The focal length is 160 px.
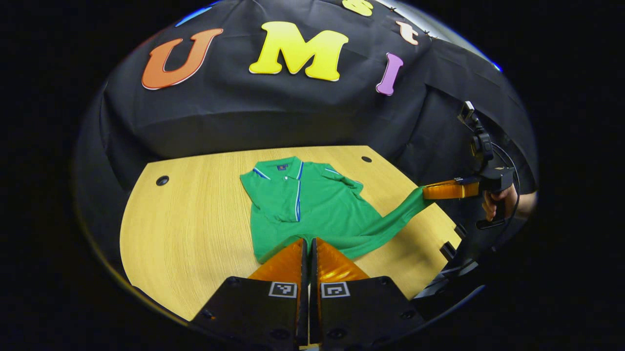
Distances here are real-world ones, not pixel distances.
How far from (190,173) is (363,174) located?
1.991 ft

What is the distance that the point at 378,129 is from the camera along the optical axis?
0.76m

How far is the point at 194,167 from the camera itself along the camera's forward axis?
1.387 feet

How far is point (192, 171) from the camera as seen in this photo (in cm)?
40.6

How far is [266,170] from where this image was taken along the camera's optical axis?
0.47m

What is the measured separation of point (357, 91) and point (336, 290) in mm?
715

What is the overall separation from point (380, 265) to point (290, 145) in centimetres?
57.5

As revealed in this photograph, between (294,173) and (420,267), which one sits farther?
(294,173)

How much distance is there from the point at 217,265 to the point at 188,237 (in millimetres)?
99

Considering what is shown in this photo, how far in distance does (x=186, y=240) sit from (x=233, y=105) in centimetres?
47.7

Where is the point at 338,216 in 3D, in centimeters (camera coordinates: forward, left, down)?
(36.4, -6.6, 10.5)

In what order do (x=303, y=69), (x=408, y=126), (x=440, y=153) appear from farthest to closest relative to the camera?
1. (x=408, y=126)
2. (x=440, y=153)
3. (x=303, y=69)

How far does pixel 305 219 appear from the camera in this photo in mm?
343

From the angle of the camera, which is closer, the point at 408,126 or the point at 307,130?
the point at 307,130

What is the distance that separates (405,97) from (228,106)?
2.881ft

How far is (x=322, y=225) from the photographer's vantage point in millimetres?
335

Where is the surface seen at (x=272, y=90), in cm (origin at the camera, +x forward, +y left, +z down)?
(44.9, 13.1, -34.4)

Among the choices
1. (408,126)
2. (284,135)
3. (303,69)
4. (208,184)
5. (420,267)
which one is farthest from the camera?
(408,126)

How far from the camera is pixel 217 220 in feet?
0.95

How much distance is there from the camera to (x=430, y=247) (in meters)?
0.30

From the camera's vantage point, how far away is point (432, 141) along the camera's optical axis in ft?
2.40

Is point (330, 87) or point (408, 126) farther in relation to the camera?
point (408, 126)

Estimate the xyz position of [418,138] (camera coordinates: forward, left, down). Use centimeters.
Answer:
(80.5, -69.7, -29.3)
